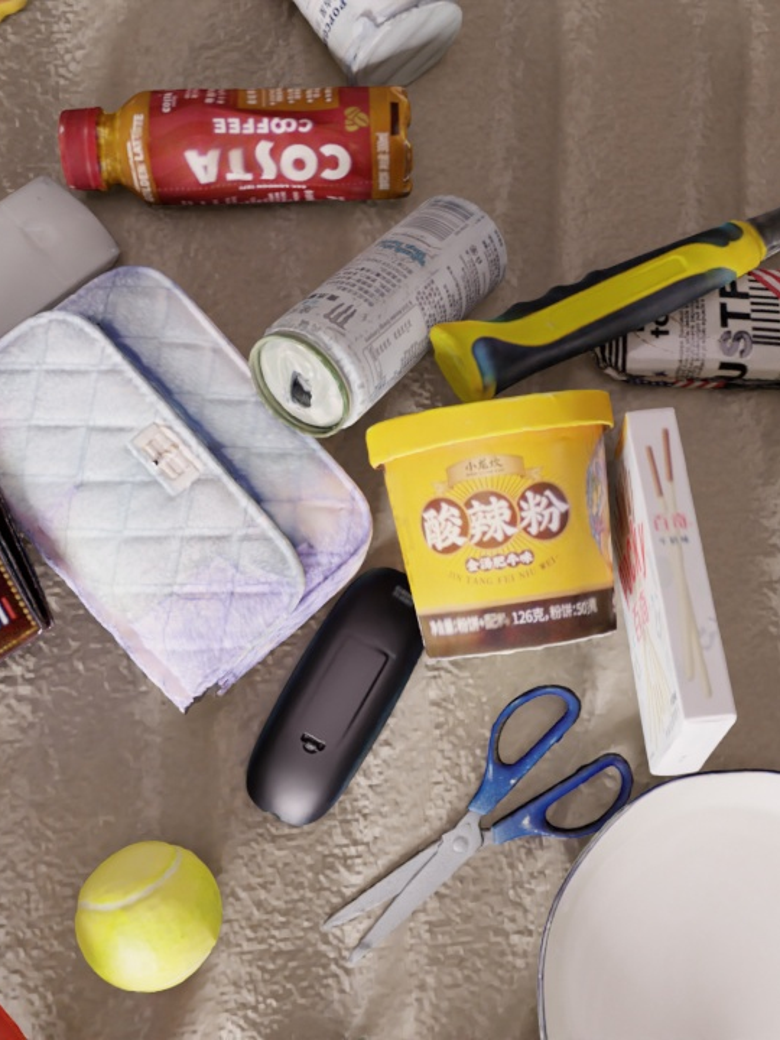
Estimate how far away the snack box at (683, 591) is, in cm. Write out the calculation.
Opposite edges: (636, 411), (696, 771)
Real size across the view: about 17.4 cm
Size in the image = sqrt((696 - 636)^2 + (771 - 411)^2) = 365 px
Focal length: about 1330 px
Depth = focal length * real size / size in the image = 1330 * 17.4 / 365 = 63.4 cm
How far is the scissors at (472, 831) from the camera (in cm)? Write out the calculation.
Opposite edges: (350, 959), (620, 755)
Real size across the view: about 16.8 cm
Size in the image = sqrt((620 - 350)^2 + (959 - 755)^2) = 338 px
Depth = focal length * real size / size in the image = 1330 * 16.8 / 338 = 66.1 cm
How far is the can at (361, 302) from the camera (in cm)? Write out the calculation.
Opposite edges: (272, 411), (482, 209)
Real size across the view: about 14.2 cm
Size in the image = sqrt((482 - 272)^2 + (411 - 209)^2) = 291 px
Depth = focal length * real size / size in the image = 1330 * 14.2 / 291 = 64.9 cm
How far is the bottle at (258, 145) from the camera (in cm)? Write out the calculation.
Opposite edges: (59, 150), (410, 143)
Real size across the view: about 18.1 cm
Size in the image = sqrt((410 - 59)^2 + (150 - 143)^2) = 351 px
Depth = focal length * real size / size in the image = 1330 * 18.1 / 351 = 68.6 cm
